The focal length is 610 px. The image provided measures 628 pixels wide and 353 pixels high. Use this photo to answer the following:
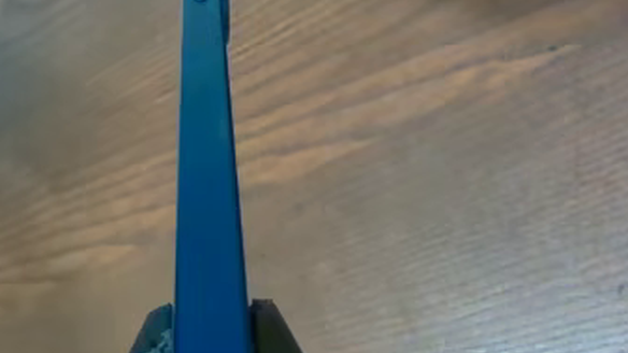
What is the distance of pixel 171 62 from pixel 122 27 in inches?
2.23

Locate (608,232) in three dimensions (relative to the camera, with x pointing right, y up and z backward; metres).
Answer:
(0.126, -0.024, -0.295)

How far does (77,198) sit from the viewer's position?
0.44 meters

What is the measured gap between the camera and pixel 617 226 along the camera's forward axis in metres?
0.29

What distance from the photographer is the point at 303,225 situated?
0.36 m

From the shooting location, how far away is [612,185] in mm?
295

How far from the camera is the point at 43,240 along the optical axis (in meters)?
0.45

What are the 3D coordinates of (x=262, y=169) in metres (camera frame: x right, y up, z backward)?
(-0.032, 0.005, -0.371)

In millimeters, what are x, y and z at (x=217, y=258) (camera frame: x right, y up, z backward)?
(-13, -11, -82)

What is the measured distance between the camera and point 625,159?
293mm

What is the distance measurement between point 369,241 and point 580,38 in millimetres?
141

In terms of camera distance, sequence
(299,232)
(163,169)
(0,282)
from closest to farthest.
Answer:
(299,232) < (163,169) < (0,282)

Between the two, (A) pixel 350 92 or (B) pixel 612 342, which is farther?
(A) pixel 350 92

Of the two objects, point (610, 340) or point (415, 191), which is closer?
point (610, 340)

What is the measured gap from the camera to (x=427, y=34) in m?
0.33

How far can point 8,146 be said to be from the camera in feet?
1.56

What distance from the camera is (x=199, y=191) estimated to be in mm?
91

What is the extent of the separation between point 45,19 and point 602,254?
0.41 meters

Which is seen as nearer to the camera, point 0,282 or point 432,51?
point 432,51

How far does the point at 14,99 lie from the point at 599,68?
1.371 ft

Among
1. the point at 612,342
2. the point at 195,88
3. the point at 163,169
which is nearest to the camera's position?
the point at 195,88

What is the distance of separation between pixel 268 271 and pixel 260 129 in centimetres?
8.5

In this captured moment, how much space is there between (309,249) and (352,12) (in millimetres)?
137
